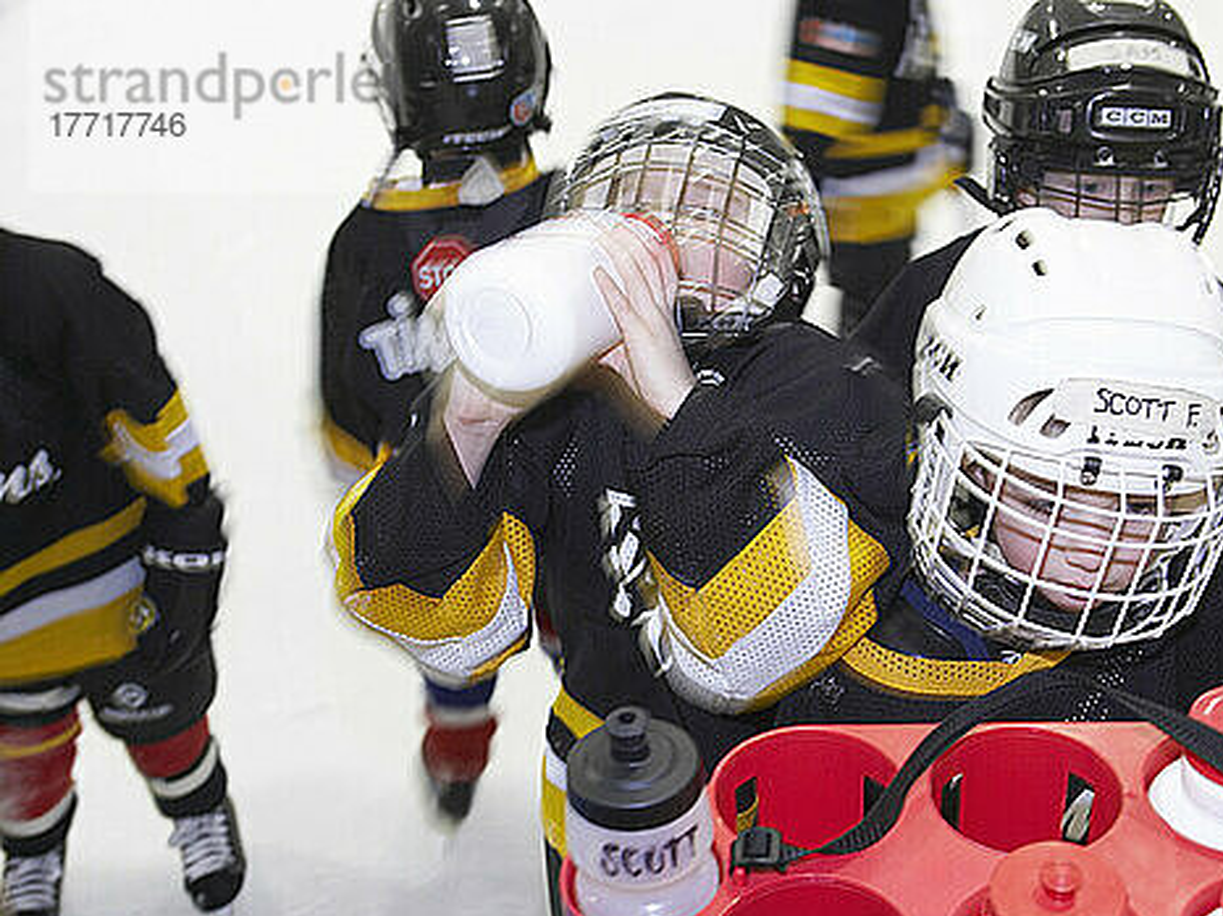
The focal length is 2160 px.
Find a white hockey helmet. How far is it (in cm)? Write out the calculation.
Location: (1077, 434)
Endpoints: (1061, 644), (1093, 224)
Size in pixels = sqrt((1093 - 1061)^2 + (644 - 224)^2) = 421 px
Real size: about 29.7 cm
Distance from the camera = focal length * real size / size in pixels = 2160 * 29.7 / 421 = 152.4 cm
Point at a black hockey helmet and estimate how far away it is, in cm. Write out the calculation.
Location: (709, 208)
Endpoints: (618, 111), (804, 303)
Size in pixels = sqrt((804 - 618)^2 + (303 - 111)^2) = 267 px
Real size: about 21.8 cm
Distance from the camera = focal length * real size / size in pixels = 2160 * 21.8 / 267 = 176.4 cm
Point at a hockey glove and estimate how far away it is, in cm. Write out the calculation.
Location: (179, 578)
Endpoints: (161, 670), (206, 492)
Size in pixels = sqrt((206 - 161)^2 + (670 - 492)^2) = 184 px
Real size: about 19.8 cm
Distance from the camera = focal length * real size / size in pixels = 2160 * 19.8 / 184 = 232.4 cm
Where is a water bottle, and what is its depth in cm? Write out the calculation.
Location: (534, 303)
Endpoints: (434, 358), (649, 219)
Size in pixels = sqrt((649 - 434)^2 + (358 - 219)^2) = 256 px
Real size: about 16.4 cm
Distance from the camera = focal length * real size / size in pixels = 2160 * 16.4 / 256 = 138.4 cm
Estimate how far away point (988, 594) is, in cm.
159.1
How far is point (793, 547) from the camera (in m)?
1.496
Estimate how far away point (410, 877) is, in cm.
262.7
